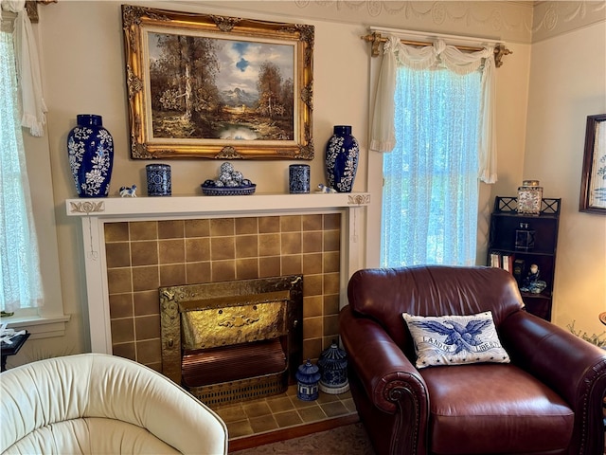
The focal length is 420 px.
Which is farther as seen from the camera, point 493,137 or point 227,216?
point 493,137

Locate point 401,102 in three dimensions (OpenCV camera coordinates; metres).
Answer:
(0.66, -0.84, 2.84)

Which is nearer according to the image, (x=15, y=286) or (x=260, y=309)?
(x=15, y=286)

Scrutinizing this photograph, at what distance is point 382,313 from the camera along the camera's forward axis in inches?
89.9

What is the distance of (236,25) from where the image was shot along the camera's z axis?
8.00 ft

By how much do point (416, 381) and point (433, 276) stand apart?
0.86 m

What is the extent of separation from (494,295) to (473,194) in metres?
0.96

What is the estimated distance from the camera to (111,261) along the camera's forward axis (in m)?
2.36

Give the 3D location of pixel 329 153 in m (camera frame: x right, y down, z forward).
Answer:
(0.17, -0.47, 2.67)

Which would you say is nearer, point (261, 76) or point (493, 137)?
point (261, 76)

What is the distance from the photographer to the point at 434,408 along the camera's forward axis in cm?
175

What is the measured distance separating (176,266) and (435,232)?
1.80 meters

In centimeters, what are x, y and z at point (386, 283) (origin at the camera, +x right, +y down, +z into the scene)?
(47, 31, 236)

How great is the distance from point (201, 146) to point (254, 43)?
0.69 metres

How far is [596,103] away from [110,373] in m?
3.19

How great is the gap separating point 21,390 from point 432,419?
1557mm

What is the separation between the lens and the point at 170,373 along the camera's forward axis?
2.54 m

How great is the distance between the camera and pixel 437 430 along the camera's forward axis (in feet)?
5.61

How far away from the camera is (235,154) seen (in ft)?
8.34

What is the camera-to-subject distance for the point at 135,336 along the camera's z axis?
8.06 feet

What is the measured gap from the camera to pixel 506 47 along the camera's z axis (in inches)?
122
